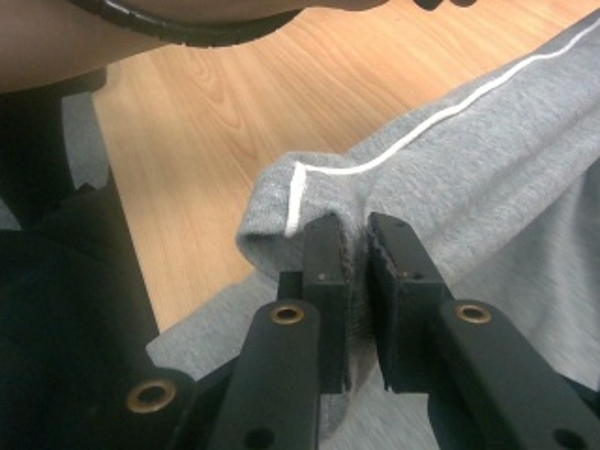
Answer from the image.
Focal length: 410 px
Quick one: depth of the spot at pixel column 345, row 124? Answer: 32.1 cm
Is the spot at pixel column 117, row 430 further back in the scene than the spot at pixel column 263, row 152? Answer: No
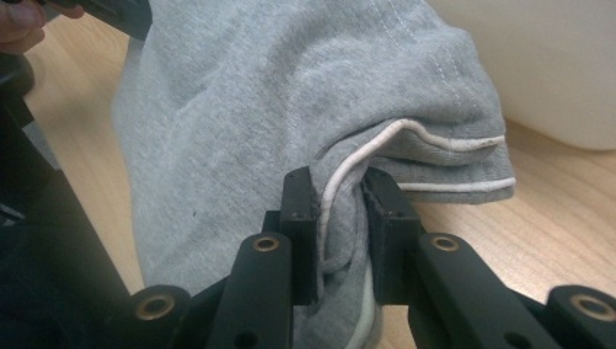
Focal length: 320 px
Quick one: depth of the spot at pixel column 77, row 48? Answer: 35.3 cm
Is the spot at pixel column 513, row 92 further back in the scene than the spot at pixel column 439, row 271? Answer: Yes
